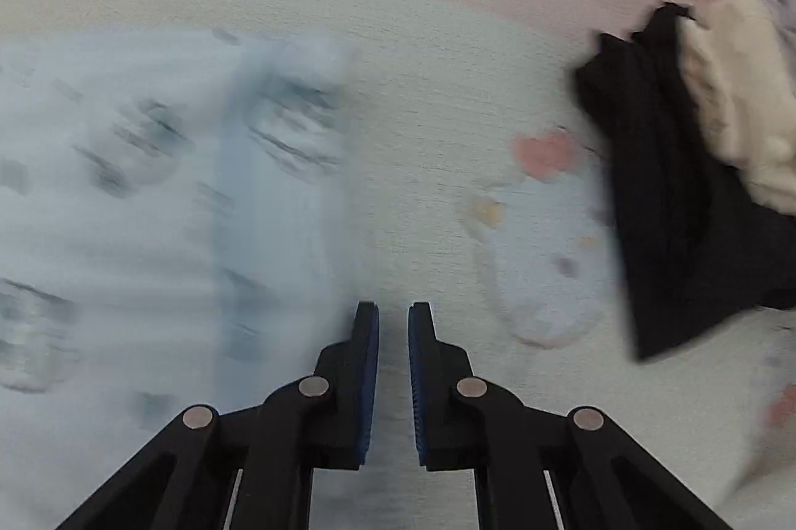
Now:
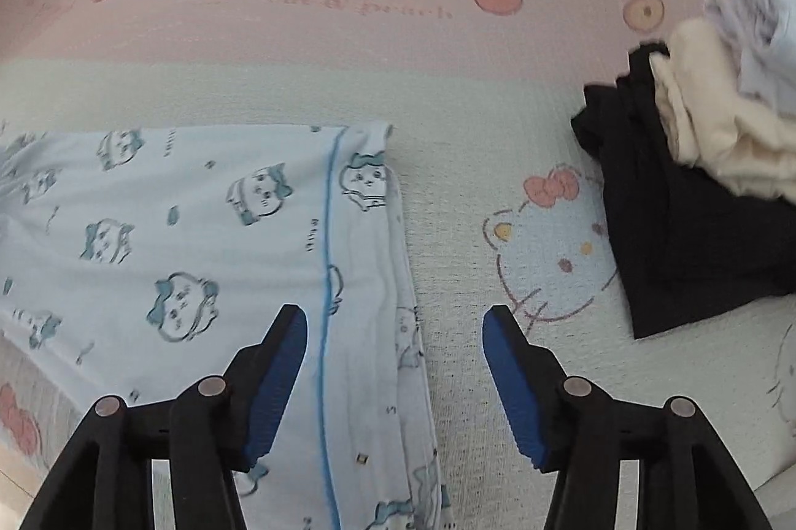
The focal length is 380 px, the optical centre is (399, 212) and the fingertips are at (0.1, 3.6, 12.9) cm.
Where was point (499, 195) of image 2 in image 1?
[486, 160]
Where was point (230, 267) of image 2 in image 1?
[92, 270]
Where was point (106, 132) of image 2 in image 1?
out of view
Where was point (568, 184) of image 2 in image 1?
[567, 152]
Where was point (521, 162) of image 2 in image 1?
[510, 117]
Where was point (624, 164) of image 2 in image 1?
[647, 141]
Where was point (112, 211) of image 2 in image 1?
out of view
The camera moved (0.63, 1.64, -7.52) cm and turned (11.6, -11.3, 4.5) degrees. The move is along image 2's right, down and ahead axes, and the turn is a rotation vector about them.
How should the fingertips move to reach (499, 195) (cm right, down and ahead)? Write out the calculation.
Same point in image 1: (486, 160)
Lens distortion: small
With the camera's turn undone = (486, 160) rotated by (-11.6, 11.3, -4.5) degrees = (567, 226)
Disparity in x = 567 - 499 = 68 px
Pixels from centre = 567 - 399 = 168 px
Depth = (focal length · move right - pixels from centre · move ahead) / disparity = (380 · 0.63 - 168 · (-7.52)) / 68 = (239.4 - (-1263.36)) / 68 = 1502.76 / 68 = 22.1 cm
Right of the camera ≈ 6.0 cm
Down from the camera ≈ -1.0 cm
From the fingertips = (right, down, depth) - fingertips = (6.0, -1.0, 22.1) - (0.1, 3.6, 12.9) = (5.9, -4.6, 9.2) cm
Between the fingers? no
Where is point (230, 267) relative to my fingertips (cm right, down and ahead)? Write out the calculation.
Same point in image 1: (92, 270)
Lens distortion: too large to triangulate
Depth ≈ 17.4 cm
Right of the camera ≈ -8.4 cm
Down from the camera ≈ 2.7 cm
From the fingertips = (right, down, depth) - fingertips = (-8.4, 2.7, 17.4) - (0.1, 3.6, 12.9) = (-8.5, -0.9, 4.5) cm
Between the fingers? no
